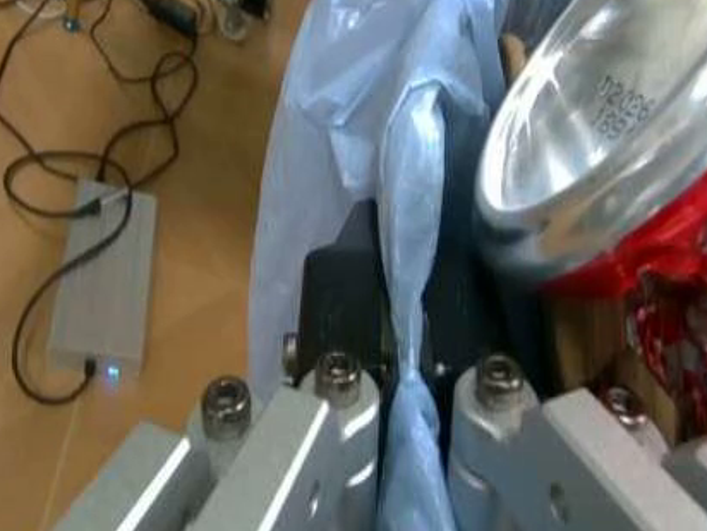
For this image, determine the depth of point (229, 236). Tell me briefly.
Answer:
From where the picture was taken, point (229, 236) is about 106 cm away.
Answer this for the image: point (55, 220) closer to the camera than point (165, 141)? Yes or no?
Answer:
yes
What distance is there between point (230, 21) and point (55, 220)? Tell me briefly.
Answer:
Straight-line distance, point (230, 21) to point (55, 220): 56 cm.
Looking at this photo, what's the depth of point (60, 483)? Tell me briefly.
Answer:
Point (60, 483) appears at a camera distance of 75 cm.
